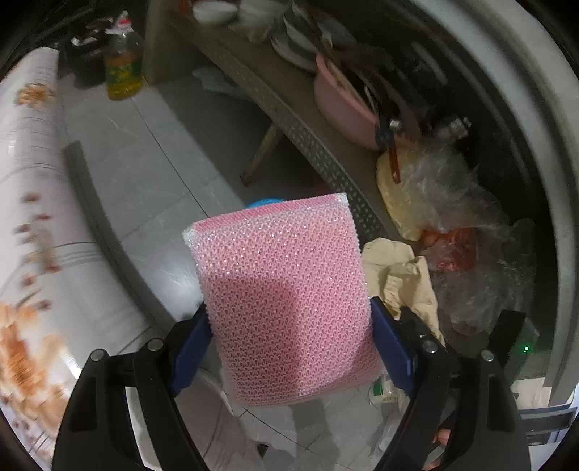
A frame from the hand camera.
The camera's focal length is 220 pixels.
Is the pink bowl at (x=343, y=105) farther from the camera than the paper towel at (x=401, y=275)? Yes.
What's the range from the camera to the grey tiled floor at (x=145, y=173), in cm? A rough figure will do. Approx. 54 cm.
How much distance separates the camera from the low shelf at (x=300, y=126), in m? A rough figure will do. Approx. 0.37 m.
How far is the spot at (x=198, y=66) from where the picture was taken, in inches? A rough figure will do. Approx. 26 in.
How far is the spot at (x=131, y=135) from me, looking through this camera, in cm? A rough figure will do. Approx. 54 cm.
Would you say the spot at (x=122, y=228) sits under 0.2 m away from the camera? No.
